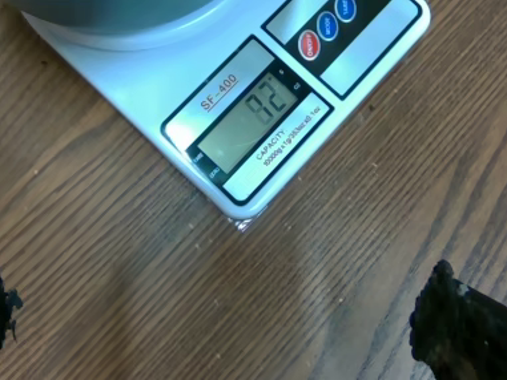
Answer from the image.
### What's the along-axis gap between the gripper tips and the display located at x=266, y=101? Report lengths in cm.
12.8 cm

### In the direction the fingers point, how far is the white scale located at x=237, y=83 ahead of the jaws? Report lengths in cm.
13.3 cm

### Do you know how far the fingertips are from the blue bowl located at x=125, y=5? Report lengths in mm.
108 mm

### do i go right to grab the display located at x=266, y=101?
yep

